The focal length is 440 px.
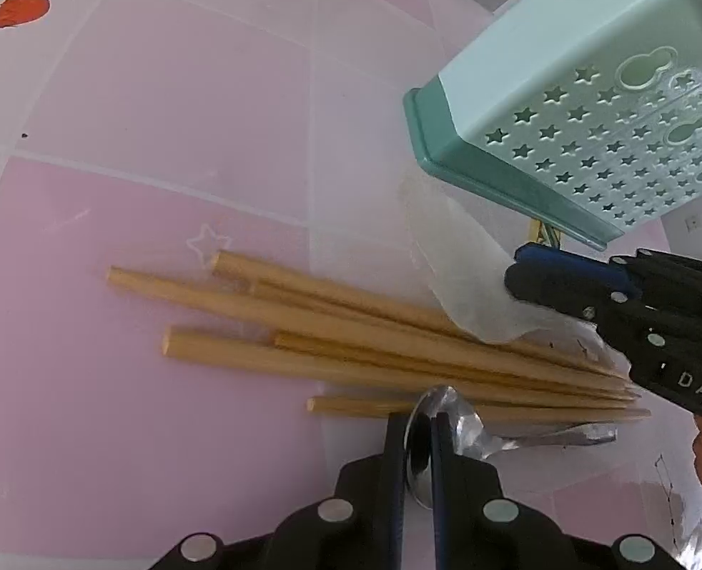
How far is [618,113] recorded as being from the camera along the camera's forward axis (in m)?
0.16

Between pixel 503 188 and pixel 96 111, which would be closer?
pixel 96 111

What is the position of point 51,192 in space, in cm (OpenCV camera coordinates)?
(-8.0, -2.6, 9.5)

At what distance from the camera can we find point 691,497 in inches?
9.35

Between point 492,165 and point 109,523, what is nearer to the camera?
point 109,523

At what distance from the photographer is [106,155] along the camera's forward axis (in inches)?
4.25

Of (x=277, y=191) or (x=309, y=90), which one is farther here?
(x=309, y=90)

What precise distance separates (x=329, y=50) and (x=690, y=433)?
0.39m

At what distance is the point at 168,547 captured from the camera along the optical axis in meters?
0.08

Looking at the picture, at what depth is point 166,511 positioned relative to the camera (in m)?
0.08

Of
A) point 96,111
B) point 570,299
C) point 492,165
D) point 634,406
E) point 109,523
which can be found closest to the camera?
point 109,523

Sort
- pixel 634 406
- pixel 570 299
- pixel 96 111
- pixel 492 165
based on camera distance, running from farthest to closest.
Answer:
pixel 634 406 > pixel 492 165 > pixel 570 299 > pixel 96 111

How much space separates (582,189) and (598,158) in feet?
0.10

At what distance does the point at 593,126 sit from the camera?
0.545 feet

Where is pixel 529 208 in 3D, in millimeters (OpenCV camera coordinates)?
(96, -43, 224)

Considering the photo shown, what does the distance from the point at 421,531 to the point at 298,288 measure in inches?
3.16

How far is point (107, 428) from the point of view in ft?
0.27

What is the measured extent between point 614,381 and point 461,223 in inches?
5.12

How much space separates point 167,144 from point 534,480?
7.01 inches

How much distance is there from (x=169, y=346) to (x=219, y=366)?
1.4cm

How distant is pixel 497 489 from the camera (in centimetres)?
8.0

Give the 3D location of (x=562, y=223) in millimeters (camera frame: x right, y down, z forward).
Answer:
(127, -39, 243)

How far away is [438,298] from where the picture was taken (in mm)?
156
